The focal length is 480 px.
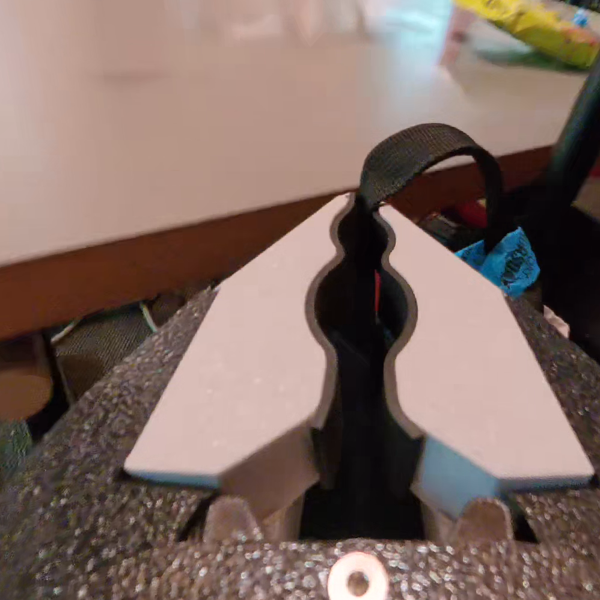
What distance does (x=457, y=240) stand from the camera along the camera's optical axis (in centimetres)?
18.2

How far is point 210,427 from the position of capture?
75 millimetres

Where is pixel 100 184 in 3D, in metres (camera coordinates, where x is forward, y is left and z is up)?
(0.207, 0.079, 0.049)

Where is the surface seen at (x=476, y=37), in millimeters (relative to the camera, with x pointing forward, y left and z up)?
(528, -214, 315)

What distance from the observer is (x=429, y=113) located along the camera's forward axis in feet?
1.05

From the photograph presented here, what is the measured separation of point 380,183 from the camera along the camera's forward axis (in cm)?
12.8

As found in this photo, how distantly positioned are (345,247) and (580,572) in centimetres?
8.1

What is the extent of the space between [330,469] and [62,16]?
41.5 cm

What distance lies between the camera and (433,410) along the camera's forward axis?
73 mm

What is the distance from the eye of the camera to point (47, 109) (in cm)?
25.0

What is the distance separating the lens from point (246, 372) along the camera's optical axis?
0.271 ft

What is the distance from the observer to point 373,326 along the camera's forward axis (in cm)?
15.8

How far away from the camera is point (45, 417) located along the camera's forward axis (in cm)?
69.4

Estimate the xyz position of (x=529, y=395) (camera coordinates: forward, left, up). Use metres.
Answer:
(0.073, -0.036, -0.015)
